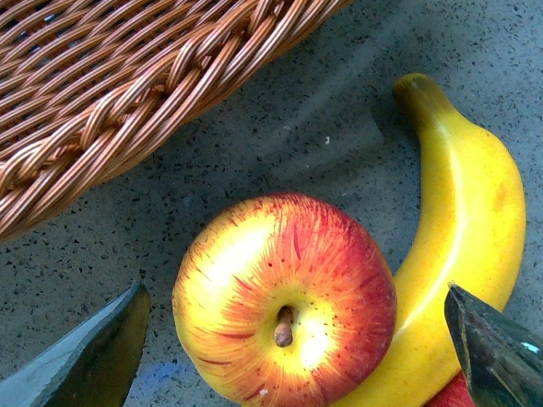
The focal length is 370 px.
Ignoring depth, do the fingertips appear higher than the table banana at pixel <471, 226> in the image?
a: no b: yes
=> a
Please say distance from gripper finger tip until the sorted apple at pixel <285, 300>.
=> 7 millimeters
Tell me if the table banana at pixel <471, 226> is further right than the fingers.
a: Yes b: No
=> a
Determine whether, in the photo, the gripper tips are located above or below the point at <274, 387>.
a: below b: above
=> b
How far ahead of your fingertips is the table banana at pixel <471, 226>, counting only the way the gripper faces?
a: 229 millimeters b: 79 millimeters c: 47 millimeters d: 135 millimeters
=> c
